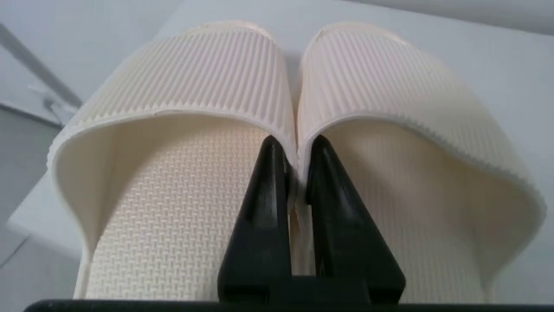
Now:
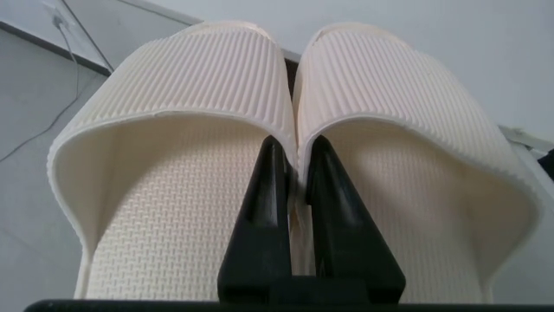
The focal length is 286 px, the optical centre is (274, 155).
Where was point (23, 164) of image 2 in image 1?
[29, 264]
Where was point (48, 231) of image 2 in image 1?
out of view
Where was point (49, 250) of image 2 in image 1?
out of view
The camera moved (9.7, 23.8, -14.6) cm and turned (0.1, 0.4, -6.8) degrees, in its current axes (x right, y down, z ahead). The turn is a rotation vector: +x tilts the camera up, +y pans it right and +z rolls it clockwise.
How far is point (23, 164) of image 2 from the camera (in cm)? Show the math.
Match in image 1: (29, 264)
Lens distortion: small
Corrected for the turn = (29, 264) rotated by (-0.1, -0.4, 6.8) degrees = (14, 235)
Disparity in y = 235 - 164 = 71 px
Pixels from centre = 235 - 155 = 80 px
Depth = (focal length × move down - pixels from centre × move ahead) / disparity = (286 × 23.8 - 80 × (-14.6)) / 71 = (6806.8 - (-1168)) / 71 = 7974.8 / 71 = 112.3 cm
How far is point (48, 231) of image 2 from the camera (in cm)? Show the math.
Match in image 1: out of view, so can't triangulate
Depth ≈ 100.2 cm
